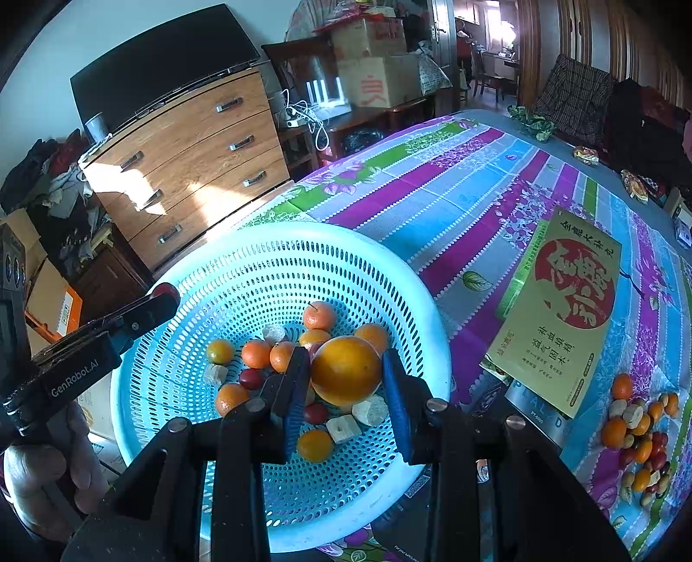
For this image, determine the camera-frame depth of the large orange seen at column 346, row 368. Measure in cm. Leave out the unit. 10.9
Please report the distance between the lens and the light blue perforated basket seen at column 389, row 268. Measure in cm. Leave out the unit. 26.5
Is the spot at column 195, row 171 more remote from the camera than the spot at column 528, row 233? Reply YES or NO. YES
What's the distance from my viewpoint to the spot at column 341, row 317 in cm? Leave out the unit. 34.6
